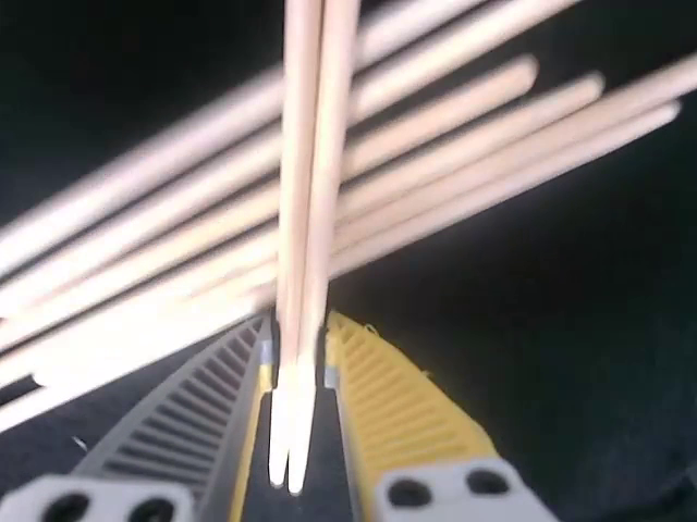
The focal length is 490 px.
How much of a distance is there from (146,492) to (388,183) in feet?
0.246

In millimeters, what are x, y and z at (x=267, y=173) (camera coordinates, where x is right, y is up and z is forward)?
(-15, 17, 107)

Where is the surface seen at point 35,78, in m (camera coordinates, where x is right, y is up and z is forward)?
(-0.059, 0.034, 0.097)

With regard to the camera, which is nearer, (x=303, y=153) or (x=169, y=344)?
(x=303, y=153)

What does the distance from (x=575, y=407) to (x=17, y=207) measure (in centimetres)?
15.9

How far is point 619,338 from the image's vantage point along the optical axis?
13.7 centimetres

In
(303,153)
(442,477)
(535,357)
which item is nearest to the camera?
(442,477)

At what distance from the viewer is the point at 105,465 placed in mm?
78

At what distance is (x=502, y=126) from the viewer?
106 mm

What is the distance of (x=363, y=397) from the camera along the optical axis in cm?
9.8

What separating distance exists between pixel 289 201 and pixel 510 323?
7.0 centimetres

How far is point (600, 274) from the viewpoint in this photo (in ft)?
0.414

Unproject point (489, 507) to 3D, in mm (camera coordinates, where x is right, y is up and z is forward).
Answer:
(22, -36, 71)

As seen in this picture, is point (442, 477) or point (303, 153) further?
point (303, 153)

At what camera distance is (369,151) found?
0.349 feet

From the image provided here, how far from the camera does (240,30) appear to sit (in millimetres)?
94

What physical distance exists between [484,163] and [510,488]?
0.217 ft

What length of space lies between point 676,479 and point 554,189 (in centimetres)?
12.9

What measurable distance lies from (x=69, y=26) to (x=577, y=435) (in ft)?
0.569

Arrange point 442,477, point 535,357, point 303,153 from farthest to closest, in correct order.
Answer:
point 535,357
point 303,153
point 442,477

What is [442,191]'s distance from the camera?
113mm

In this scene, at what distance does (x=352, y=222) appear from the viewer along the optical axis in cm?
11.5

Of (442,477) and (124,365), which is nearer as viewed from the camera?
(442,477)
